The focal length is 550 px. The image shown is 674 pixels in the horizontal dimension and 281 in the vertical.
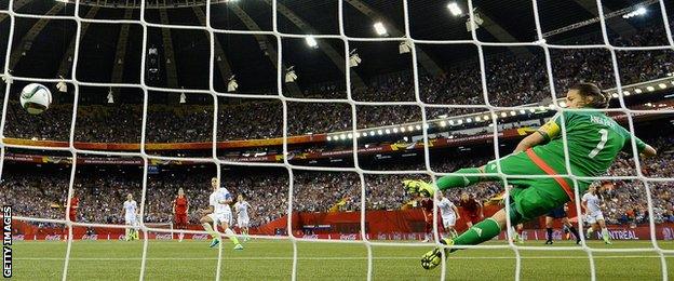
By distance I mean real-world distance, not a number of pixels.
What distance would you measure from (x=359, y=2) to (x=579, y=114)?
17488 millimetres

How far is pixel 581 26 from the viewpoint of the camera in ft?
71.7

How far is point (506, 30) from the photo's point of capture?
22.2 m

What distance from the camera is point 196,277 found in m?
4.34

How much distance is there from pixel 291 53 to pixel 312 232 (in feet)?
28.9

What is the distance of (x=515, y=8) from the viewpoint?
2070 cm

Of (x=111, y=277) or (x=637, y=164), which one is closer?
(x=637, y=164)

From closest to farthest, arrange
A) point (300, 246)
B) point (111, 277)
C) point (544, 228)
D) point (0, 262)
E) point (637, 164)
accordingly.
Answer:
point (637, 164) < point (111, 277) < point (0, 262) < point (300, 246) < point (544, 228)

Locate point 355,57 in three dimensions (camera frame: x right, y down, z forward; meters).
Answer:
(0.73, -3.21, 21.23)

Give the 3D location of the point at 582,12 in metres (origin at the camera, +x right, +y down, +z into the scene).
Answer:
(9.36, -4.88, 20.84)

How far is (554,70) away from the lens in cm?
2306

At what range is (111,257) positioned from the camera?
22.5 feet

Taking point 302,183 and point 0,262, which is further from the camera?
point 302,183

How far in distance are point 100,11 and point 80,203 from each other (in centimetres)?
1115

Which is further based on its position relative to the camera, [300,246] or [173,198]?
[173,198]

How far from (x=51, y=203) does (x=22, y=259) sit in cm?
2352

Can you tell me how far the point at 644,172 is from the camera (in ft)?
59.6

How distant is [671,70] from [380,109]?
1248cm

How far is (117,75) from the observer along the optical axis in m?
27.0

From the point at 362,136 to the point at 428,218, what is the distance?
1396cm

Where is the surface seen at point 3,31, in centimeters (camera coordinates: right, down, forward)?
(-1342, -437, 2203)

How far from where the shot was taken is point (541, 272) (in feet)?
15.3

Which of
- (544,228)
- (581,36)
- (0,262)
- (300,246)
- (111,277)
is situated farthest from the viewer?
(581,36)
